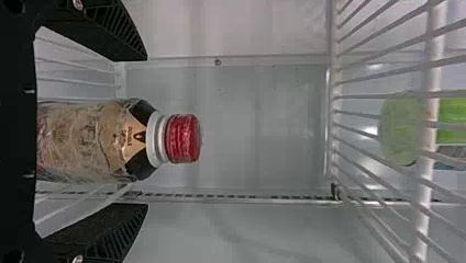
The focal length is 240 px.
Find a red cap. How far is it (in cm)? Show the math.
Position in the image: (184, 139)
Edges: (183, 115), (183, 162)
Size in pixels = 162 - 115 = 47 px
Actual size: about 3.4 cm
Distance = focal length * actual size / size in pixels = 240 * 3.4 / 47 = 17.4 cm
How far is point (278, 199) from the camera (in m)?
0.30
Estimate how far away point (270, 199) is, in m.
0.30
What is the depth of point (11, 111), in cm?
7.0
